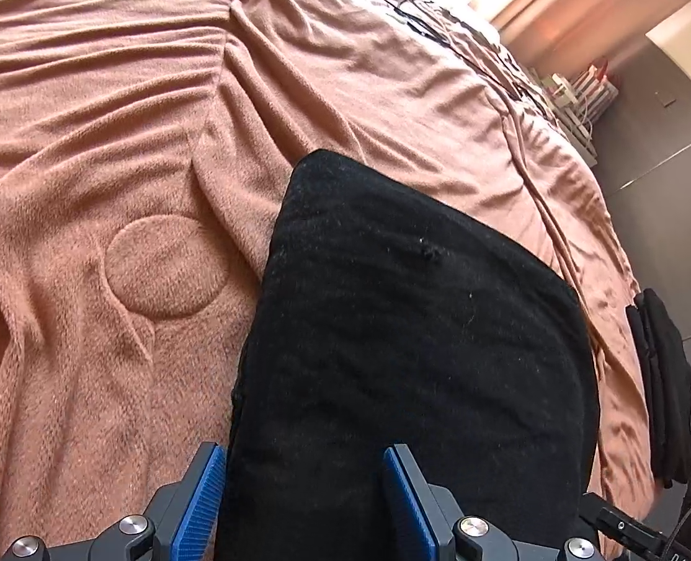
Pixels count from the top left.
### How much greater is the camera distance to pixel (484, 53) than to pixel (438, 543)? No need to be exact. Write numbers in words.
Fifty-six centimetres

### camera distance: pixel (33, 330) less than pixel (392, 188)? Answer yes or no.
Yes

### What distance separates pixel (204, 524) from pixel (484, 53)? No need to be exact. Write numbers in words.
Eighty-two centimetres

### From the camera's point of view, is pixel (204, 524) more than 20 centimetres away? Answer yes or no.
No

